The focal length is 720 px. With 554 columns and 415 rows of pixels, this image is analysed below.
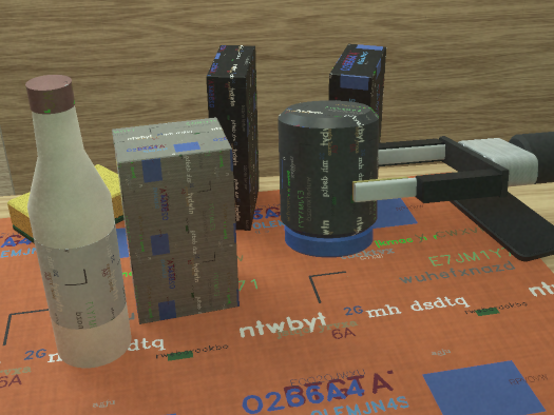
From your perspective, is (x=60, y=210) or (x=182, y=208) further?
(x=182, y=208)

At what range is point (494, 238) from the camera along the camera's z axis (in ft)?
2.41

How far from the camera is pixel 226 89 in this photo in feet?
2.23

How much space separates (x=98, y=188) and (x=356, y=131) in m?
0.19

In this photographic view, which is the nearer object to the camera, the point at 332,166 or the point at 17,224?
the point at 332,166

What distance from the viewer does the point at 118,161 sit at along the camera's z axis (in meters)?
0.55

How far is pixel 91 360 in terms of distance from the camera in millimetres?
583

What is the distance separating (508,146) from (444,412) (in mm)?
210

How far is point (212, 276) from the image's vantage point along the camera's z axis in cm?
62.5

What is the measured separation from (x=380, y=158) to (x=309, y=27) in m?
0.59

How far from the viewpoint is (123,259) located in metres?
0.72

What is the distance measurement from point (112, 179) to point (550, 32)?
31.04 inches

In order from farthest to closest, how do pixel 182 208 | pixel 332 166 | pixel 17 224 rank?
pixel 17 224, pixel 182 208, pixel 332 166

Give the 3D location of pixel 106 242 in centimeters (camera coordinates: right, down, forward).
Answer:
(-12.7, 2.6, 54.3)

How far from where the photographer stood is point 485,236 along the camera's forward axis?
744 mm

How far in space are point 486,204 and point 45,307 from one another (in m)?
0.46

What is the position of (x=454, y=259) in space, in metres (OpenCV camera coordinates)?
(0.174, 0.051, 0.709)

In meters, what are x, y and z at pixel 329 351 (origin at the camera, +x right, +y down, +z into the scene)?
(0.044, 0.119, 0.598)

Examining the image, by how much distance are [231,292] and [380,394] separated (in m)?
0.16

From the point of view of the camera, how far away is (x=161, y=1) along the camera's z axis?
42.21 inches

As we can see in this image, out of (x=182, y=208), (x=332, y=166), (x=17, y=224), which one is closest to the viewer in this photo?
(x=332, y=166)

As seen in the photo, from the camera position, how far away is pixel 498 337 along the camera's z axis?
2.000ft
